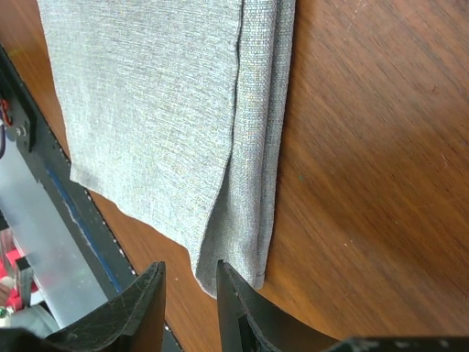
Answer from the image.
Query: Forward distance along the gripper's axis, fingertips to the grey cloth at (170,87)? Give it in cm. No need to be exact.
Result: 10 cm
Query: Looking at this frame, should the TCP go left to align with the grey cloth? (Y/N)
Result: Y
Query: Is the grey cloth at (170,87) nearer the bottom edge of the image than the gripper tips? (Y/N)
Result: N
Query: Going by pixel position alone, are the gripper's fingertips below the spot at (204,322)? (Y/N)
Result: N
